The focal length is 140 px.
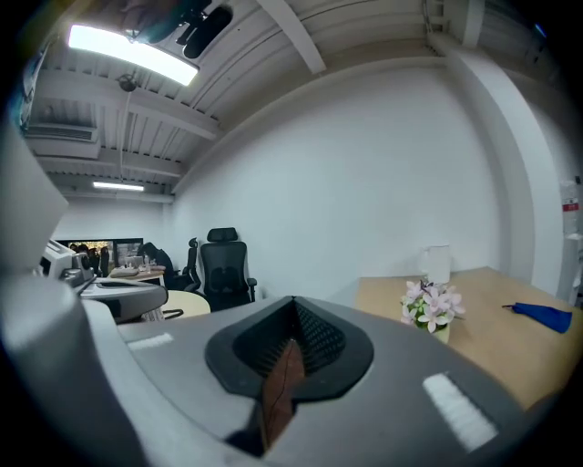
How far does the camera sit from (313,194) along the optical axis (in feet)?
3.577

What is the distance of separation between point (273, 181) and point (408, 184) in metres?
1.125

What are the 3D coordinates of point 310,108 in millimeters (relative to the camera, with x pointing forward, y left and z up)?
(1044, -145, 1175)

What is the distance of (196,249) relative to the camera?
2069 millimetres

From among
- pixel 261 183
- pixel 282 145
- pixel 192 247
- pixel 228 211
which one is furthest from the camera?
pixel 192 247

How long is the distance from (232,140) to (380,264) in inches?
88.20

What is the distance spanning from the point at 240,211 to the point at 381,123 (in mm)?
1617

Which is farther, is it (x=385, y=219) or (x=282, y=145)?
(x=282, y=145)

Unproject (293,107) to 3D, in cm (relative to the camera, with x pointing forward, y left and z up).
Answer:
(112.9, 1.2, 127.9)

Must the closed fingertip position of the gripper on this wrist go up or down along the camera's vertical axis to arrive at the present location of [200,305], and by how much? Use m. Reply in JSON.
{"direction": "down", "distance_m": 0.377}

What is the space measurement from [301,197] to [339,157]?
1.473ft

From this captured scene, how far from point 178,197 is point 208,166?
1.789 meters

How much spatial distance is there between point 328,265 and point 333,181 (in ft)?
2.184

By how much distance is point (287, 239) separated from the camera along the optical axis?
123.5 cm

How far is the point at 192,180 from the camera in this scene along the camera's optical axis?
7.612 feet

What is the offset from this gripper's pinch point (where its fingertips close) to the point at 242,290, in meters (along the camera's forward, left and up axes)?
(1.288, 0.570, -0.601)

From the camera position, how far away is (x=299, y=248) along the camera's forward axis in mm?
1180

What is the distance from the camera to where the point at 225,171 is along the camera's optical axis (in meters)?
1.701

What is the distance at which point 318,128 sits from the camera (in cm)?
102.7

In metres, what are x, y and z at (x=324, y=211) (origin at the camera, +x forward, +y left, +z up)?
(1.052, -0.233, 0.158)

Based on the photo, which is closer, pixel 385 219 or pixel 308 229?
pixel 385 219

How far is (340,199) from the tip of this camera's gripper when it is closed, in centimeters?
99.1

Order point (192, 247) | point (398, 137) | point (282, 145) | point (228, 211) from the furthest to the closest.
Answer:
1. point (192, 247)
2. point (228, 211)
3. point (282, 145)
4. point (398, 137)

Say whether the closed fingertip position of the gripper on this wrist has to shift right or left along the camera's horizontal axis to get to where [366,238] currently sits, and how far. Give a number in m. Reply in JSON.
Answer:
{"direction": "right", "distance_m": 0.515}

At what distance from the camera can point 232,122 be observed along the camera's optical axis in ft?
4.857

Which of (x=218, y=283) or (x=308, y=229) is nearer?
(x=308, y=229)

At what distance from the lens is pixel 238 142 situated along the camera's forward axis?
1.565 meters
